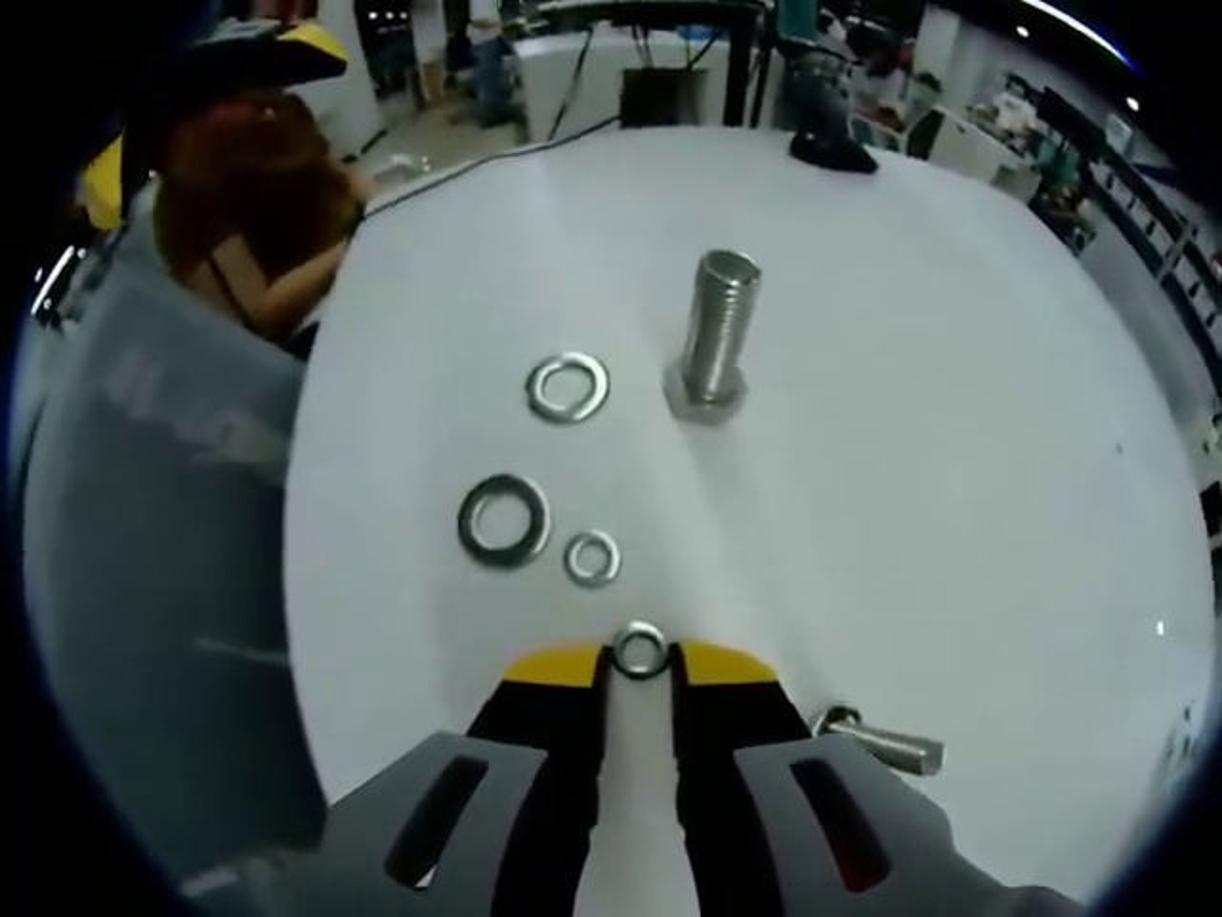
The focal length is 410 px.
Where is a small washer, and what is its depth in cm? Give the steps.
Pixel: (554, 411)
Edges: (527, 387), (608, 387)
Size in the image = 608 − 527 = 81 px
Actual size ≈ 3.5 cm
Distance from the camera = focal length × actual size ÷ size in the image = 410 × 3.5 ÷ 81 = 17.7 cm
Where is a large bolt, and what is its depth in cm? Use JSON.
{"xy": [707, 386], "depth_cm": 14.3}
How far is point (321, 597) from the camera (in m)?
0.131
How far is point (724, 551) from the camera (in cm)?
13.6
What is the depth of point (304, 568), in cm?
13.6
